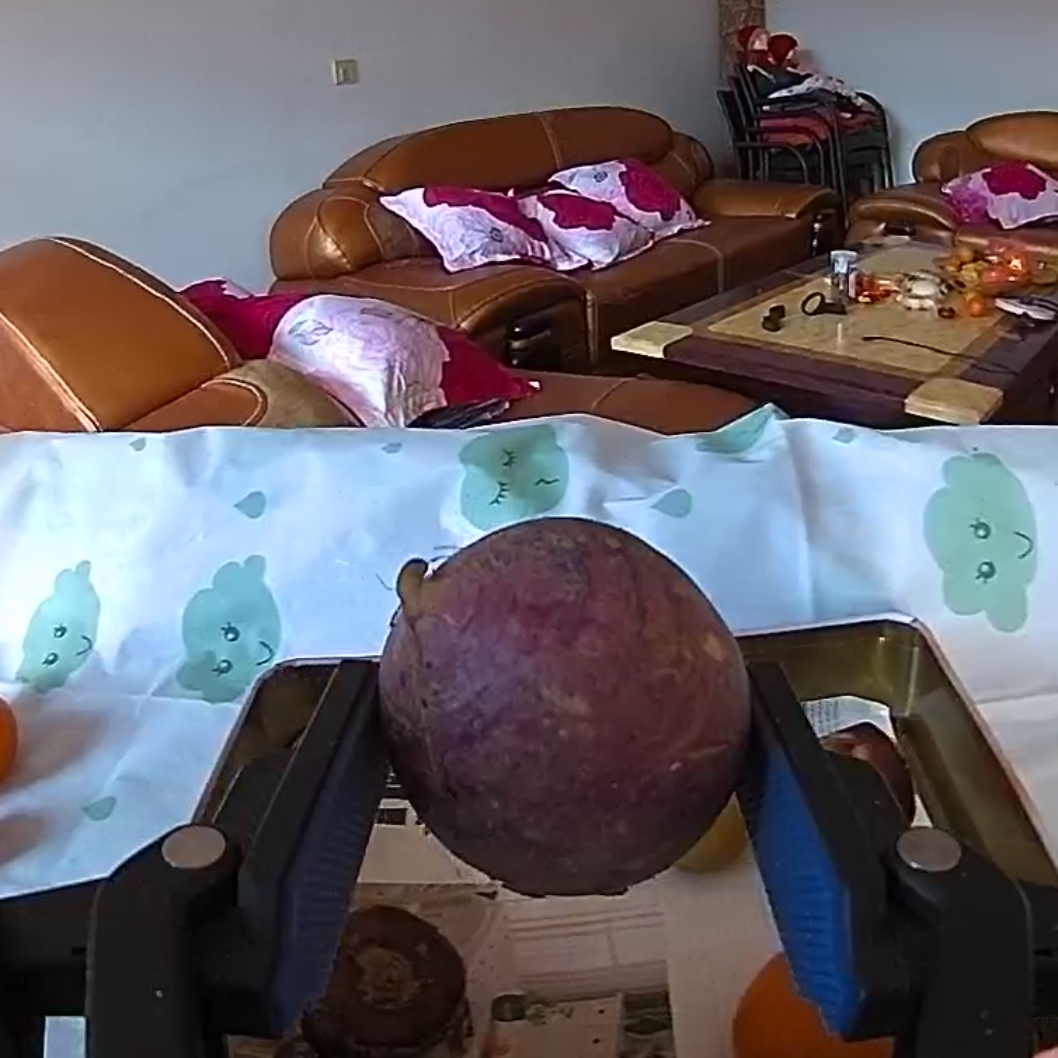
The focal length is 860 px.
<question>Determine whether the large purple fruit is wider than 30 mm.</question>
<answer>yes</answer>
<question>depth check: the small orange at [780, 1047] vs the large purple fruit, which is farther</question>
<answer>small orange</answer>
